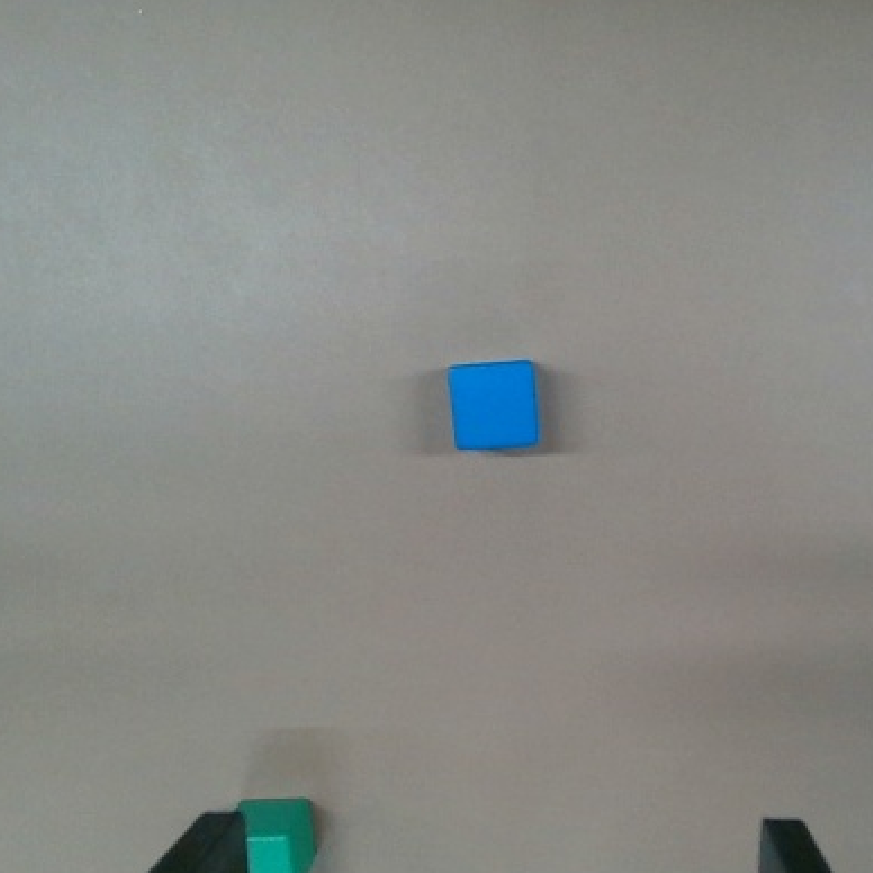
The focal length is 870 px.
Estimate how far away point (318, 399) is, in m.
0.559
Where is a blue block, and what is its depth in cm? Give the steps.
Position in the image: (491, 394)
Edges: (490, 362), (497, 447)
Span in the image = √((497 - 490)² + (447 - 362)²) = 85 px
Real span ≈ 5.0 cm
Depth = focal length · real span / span in the image = 870 · 5.0 / 85 = 51.2 cm
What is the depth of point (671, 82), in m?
0.526
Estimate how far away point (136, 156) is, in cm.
52.7
